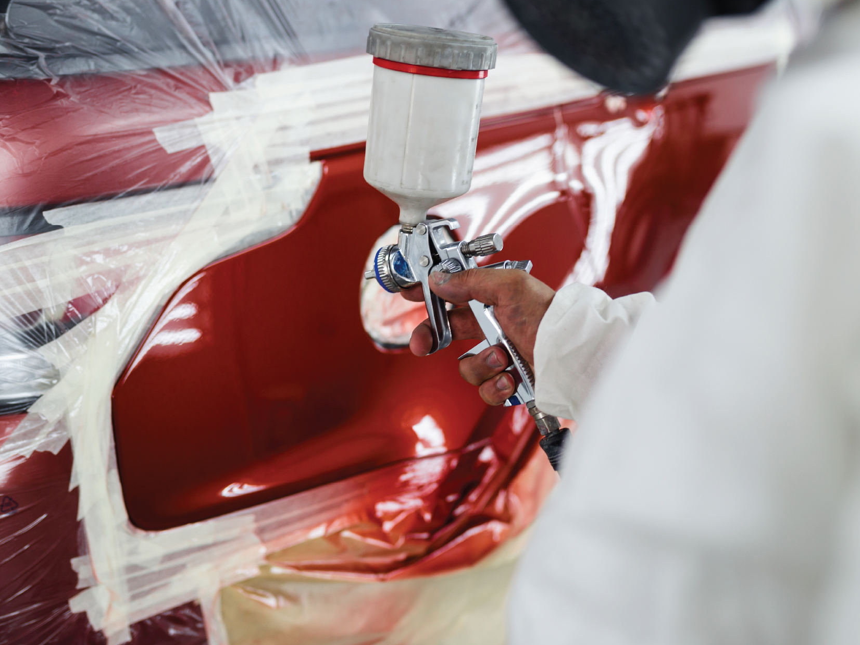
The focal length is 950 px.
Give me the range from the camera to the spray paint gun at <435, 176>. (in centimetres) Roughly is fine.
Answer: The depth is 54 cm.
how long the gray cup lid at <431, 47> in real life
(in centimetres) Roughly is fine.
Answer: I'd guess 7 cm.
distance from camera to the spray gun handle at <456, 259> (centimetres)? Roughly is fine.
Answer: Around 57 cm.
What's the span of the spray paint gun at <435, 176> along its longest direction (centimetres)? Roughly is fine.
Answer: Looks like 26 cm.
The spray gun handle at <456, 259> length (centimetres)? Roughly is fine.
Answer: Approximately 17 cm.
